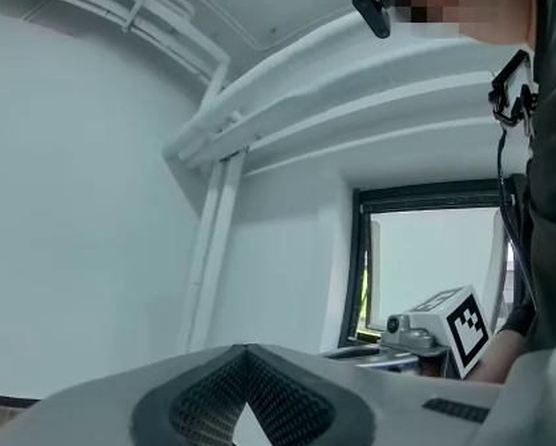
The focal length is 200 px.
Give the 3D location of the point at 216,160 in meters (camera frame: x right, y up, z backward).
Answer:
(-0.455, 0.483, -1.453)

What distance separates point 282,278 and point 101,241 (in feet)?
4.07

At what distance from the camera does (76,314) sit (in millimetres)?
829

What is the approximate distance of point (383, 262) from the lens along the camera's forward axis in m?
1.25

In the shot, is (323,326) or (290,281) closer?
(323,326)

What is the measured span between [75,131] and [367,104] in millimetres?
1840

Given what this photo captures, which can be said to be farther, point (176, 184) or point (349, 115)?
point (176, 184)

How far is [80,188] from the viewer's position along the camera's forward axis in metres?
0.96

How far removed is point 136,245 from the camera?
48.90 inches

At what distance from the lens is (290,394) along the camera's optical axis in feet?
0.22

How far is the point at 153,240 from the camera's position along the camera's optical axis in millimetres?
1354

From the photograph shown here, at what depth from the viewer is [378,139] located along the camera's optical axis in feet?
3.49

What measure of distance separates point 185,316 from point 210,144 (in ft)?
4.00

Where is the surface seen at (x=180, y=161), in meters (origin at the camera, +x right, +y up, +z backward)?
(-0.830, 0.554, -1.596)

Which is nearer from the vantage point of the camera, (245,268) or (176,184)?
(245,268)

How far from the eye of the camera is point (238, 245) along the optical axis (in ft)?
4.48

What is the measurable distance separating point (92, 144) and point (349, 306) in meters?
2.01

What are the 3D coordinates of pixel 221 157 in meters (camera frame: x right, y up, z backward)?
(-0.402, 0.487, -1.414)

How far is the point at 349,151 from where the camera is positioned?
1142 mm

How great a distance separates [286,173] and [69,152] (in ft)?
4.93

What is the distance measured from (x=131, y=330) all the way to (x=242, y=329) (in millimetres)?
881
